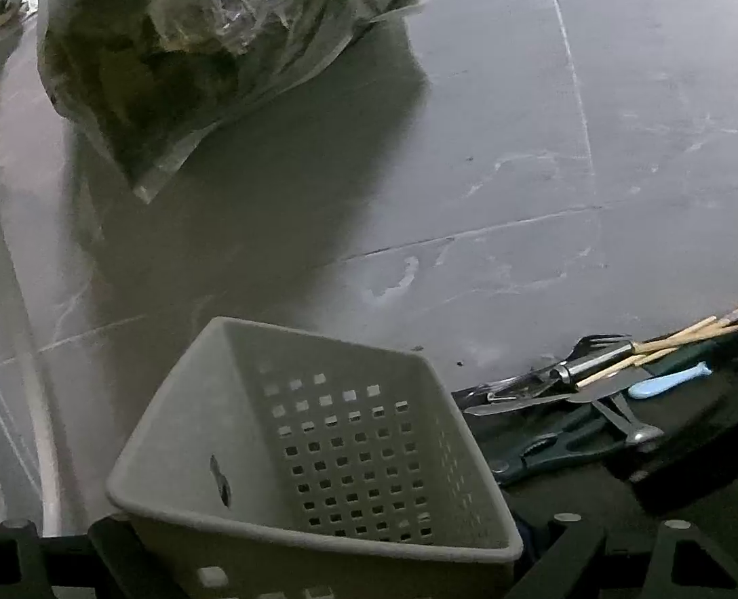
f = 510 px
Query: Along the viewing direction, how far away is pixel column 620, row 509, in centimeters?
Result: About 25.6 cm.
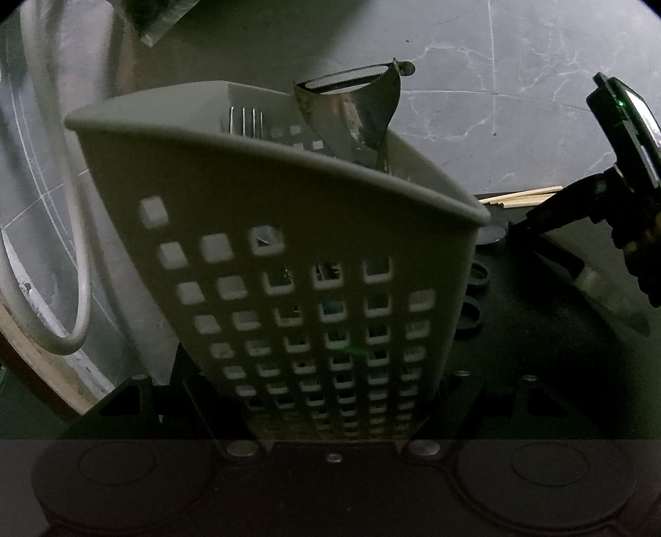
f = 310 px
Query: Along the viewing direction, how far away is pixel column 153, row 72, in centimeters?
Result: About 22.3 cm.
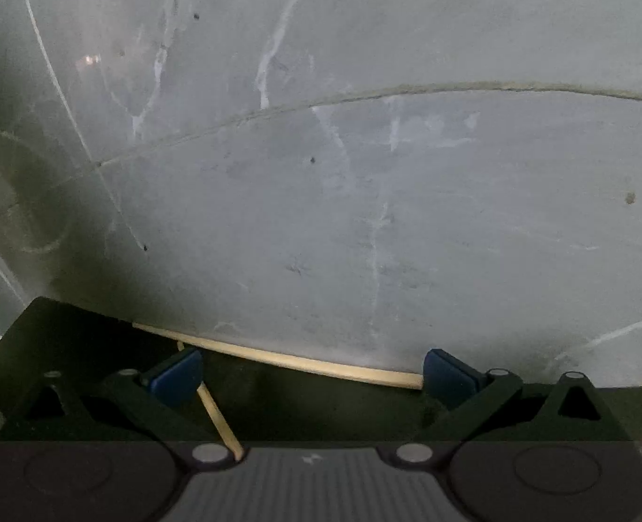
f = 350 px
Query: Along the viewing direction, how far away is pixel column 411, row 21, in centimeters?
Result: About 9.3 cm.
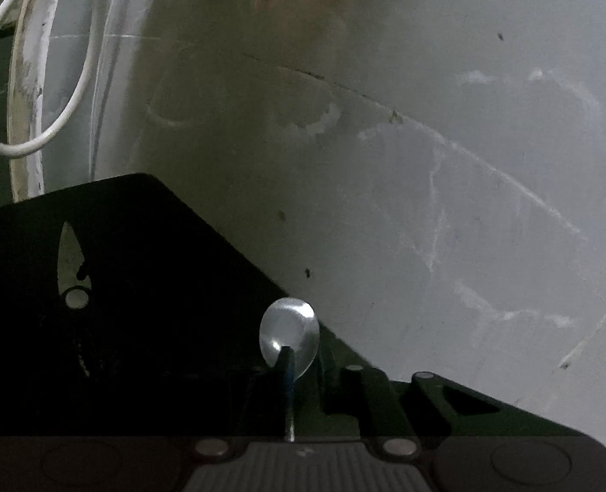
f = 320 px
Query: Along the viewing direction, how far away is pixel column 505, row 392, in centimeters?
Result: About 15.8 cm.
